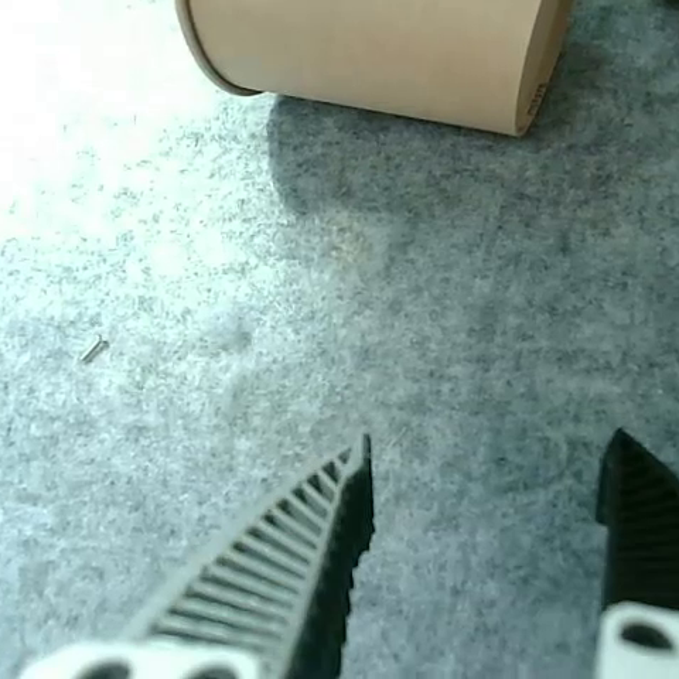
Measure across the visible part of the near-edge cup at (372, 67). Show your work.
Actual size ≈ 8.9 cm
Opposite edges: (201, 67), (553, 67)
Size in the image = 553 - 201 = 352 px
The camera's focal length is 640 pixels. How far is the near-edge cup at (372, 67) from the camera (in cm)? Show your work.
Distance = focal length × actual size / size in the image = 640 × 8.9 / 352 = 16.2 cm
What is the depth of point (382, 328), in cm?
16.4
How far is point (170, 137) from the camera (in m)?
0.201
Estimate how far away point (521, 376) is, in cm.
15.1
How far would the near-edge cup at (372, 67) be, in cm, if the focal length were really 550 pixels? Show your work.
Distance = focal length × actual size / size in the image = 550 × 8.9 / 352 = 13.9 cm
